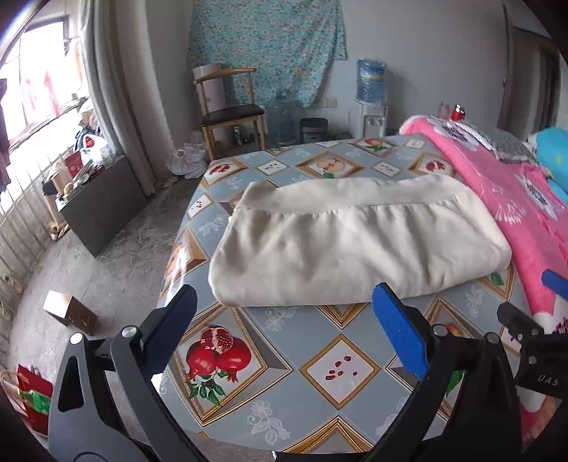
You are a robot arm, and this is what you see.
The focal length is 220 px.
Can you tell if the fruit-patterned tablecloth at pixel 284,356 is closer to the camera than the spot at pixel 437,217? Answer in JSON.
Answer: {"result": true}
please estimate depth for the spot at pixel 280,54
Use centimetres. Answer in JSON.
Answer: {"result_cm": 144}
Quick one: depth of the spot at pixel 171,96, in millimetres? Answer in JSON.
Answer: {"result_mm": 1273}
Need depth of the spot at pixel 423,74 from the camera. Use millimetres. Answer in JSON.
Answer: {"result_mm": 1391}
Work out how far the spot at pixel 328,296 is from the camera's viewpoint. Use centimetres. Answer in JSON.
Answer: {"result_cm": 24}
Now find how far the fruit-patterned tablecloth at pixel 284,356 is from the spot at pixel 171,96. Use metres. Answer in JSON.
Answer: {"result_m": 1.77}
